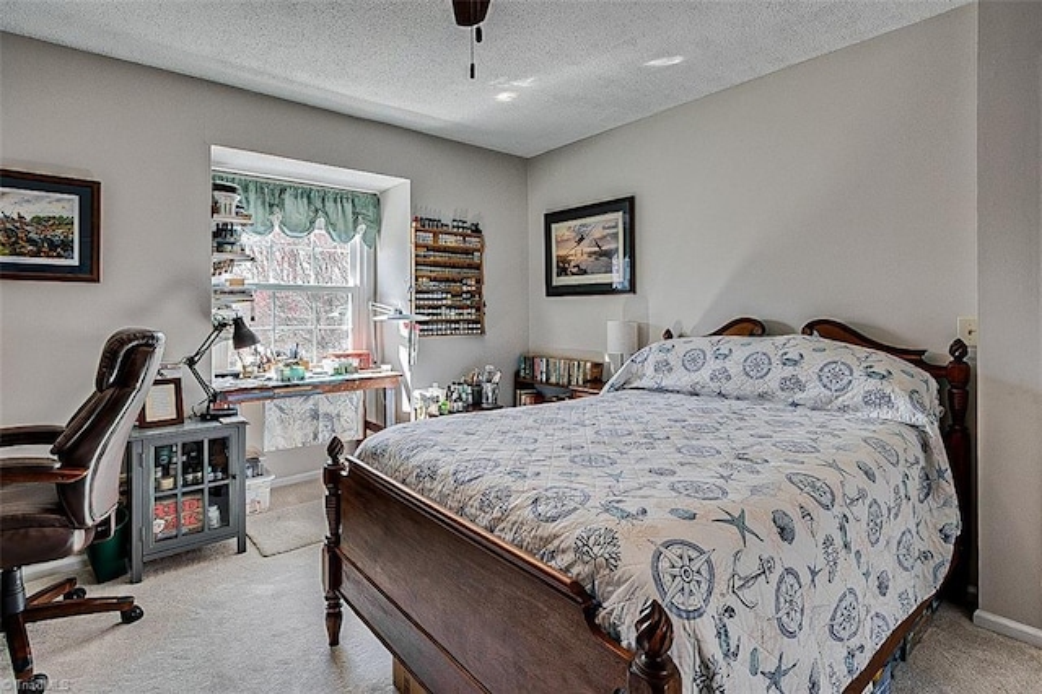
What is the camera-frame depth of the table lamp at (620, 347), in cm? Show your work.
Edge pixels: (613, 320), (612, 375)
Physical size across the line of sight: about 36.1 cm
Apparent size = sqrt((613 - 612)^2 + (375 - 320)^2) = 55 px
Focal length: about 580 px
Depth = focal length * physical size / apparent size = 580 * 36.1 / 55 = 380.7 cm
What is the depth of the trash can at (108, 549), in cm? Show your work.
Edge pixels: (119, 505), (118, 578)
Physical size across the line of sight: about 34.1 cm
Apparent size = sqrt((119 - 118)^2 + (578 - 505)^2) = 73 px
Depth = focal length * physical size / apparent size = 580 * 34.1 / 73 = 270.9 cm
